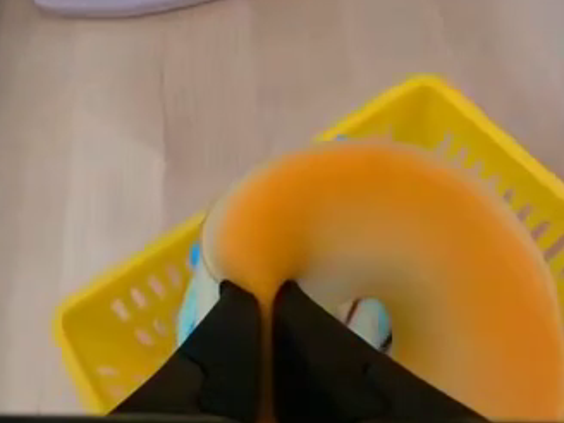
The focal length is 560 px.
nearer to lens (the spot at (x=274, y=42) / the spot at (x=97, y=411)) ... spot at (x=97, y=411)
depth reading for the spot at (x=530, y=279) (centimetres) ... 12
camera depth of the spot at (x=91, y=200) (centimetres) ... 24
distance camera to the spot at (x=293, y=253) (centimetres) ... 11
